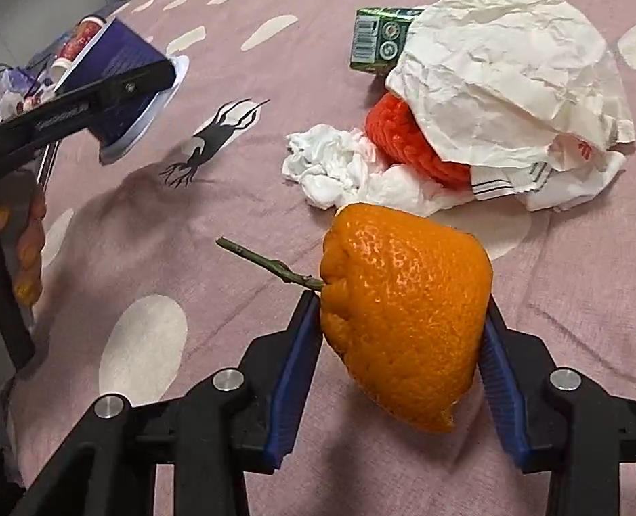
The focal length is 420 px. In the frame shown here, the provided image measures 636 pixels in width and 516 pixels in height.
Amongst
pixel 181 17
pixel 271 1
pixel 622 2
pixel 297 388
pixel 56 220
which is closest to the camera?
pixel 297 388

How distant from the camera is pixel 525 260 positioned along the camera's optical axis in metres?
0.17

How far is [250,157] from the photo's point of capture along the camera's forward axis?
0.883 feet

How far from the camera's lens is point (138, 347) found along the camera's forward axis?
8.04 inches

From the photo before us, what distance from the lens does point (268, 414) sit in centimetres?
7.8

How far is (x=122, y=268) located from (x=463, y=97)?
0.743 feet

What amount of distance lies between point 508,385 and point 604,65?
0.18 metres

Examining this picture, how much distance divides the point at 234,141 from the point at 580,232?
0.23 metres

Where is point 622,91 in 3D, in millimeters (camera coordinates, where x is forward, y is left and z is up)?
(162, -157, 84)

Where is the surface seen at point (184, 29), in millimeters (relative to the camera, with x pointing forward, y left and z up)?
(590, 238, 362)

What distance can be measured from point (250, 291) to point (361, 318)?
0.341 feet

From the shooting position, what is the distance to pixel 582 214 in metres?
0.17

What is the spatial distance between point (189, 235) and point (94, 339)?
0.296 feet

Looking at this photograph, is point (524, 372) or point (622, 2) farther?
point (622, 2)

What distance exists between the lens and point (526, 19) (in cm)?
17.0

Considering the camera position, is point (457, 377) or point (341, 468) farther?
point (341, 468)

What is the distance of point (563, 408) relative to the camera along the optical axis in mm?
66

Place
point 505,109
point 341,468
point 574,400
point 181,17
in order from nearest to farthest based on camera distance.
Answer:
point 574,400 < point 341,468 < point 505,109 < point 181,17

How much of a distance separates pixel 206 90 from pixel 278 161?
7.06 inches

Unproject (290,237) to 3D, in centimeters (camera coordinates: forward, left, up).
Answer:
(22.1, 1.4, 1.1)

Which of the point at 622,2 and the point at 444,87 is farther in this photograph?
the point at 622,2

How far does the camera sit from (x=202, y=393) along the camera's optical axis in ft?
0.26

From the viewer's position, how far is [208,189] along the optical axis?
0.26m
